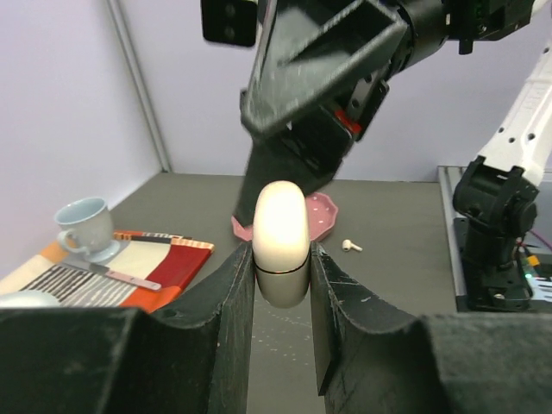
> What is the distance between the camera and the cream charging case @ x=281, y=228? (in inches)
4.9 in.
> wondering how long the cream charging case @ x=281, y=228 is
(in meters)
0.053 m.
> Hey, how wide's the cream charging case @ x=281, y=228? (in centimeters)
2.2 cm.
